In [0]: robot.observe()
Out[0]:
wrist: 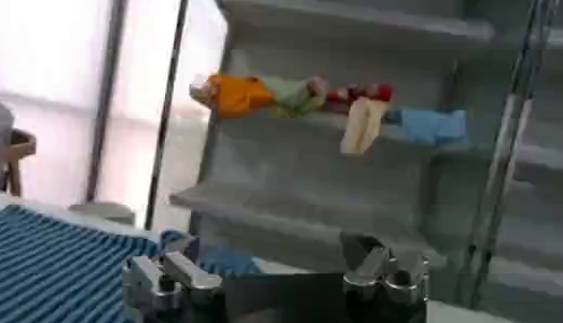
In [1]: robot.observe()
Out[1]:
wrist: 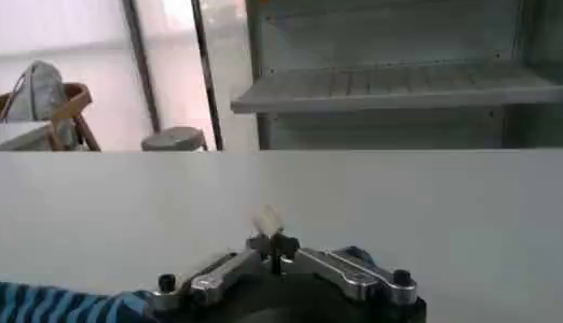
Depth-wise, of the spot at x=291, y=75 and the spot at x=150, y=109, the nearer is the spot at x=291, y=75.
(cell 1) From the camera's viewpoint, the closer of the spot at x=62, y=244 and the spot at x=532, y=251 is the spot at x=532, y=251.
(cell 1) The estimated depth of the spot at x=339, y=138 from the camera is 146 cm.
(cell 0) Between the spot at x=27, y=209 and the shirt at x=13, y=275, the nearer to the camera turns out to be the shirt at x=13, y=275.
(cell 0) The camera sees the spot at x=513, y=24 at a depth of 107 cm.
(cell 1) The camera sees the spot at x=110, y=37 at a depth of 179 cm.
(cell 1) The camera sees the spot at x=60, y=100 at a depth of 157 cm.
